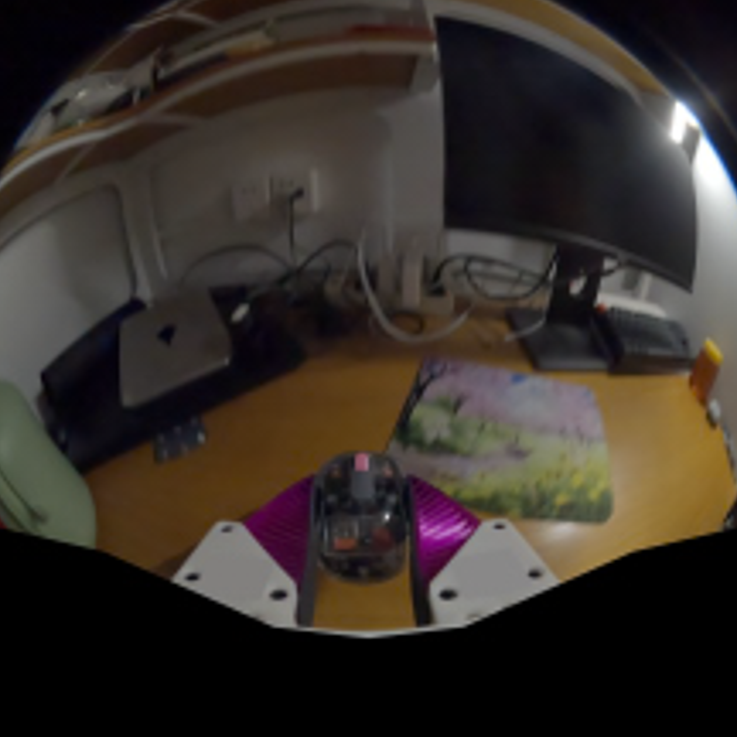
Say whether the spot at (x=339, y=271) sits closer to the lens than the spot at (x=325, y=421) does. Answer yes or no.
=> No
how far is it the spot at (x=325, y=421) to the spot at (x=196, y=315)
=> Approx. 11.5 in
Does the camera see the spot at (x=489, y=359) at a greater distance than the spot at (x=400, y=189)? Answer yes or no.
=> No
